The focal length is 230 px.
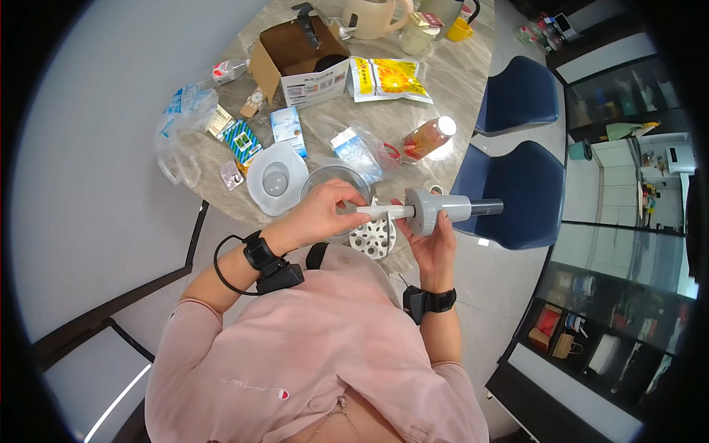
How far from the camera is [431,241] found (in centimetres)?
37.1

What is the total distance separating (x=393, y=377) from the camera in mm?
203

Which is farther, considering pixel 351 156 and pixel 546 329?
pixel 546 329

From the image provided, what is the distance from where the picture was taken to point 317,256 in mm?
424

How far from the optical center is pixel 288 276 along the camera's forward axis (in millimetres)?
297

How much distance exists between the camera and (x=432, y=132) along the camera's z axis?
451mm

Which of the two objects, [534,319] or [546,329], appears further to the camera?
[534,319]

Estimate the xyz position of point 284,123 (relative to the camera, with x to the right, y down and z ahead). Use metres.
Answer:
(-0.182, -0.261, 0.506)

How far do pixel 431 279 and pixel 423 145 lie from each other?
30.4cm

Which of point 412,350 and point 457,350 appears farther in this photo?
point 457,350

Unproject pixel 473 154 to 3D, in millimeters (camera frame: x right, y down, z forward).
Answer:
(565, -357, 961)

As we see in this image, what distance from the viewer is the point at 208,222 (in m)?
1.177

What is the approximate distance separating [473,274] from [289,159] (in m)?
1.553

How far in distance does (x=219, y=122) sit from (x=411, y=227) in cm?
56.1

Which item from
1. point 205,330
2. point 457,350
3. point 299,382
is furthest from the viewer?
point 457,350

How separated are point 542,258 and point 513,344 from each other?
859 millimetres

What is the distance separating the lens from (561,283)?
140.1 centimetres

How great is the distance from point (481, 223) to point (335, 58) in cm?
90.9

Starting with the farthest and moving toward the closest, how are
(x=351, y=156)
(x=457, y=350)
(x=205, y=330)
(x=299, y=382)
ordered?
1. (x=351, y=156)
2. (x=457, y=350)
3. (x=205, y=330)
4. (x=299, y=382)

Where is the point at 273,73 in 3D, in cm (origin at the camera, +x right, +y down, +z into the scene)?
(-17.5, -32.2, 37.2)

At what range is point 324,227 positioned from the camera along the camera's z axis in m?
0.285

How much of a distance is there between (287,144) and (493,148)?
160.1 cm

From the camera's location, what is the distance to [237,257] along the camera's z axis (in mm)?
282
